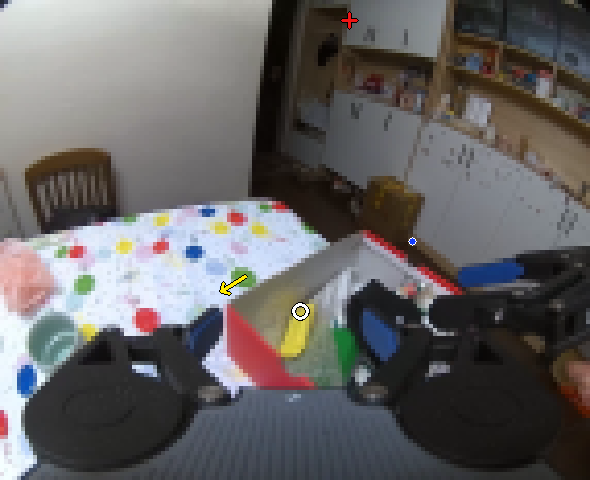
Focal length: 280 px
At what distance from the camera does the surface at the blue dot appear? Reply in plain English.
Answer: It's 195.8 cm away.
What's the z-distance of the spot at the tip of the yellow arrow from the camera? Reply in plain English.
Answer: Around 43.3 cm.
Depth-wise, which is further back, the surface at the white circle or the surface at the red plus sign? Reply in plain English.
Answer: That would be the surface at the red plus sign.
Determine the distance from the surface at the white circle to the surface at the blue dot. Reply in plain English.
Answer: Somewhere around 182.9 cm.
